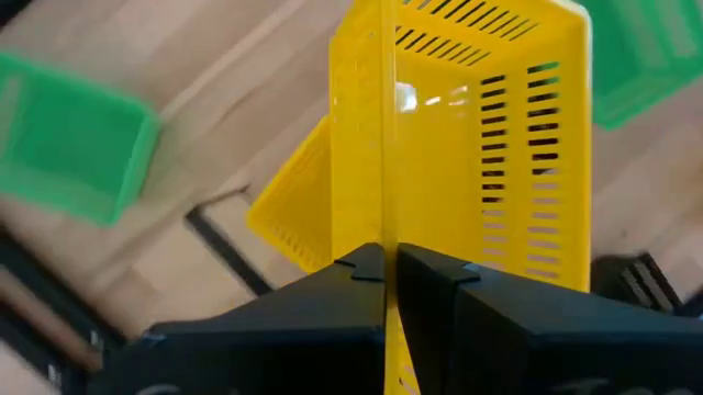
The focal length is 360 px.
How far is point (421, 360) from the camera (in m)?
0.071
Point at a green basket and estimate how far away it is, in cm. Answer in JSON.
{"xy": [79, 131], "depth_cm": 33.8}
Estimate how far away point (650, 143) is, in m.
0.398
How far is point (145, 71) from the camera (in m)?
0.340
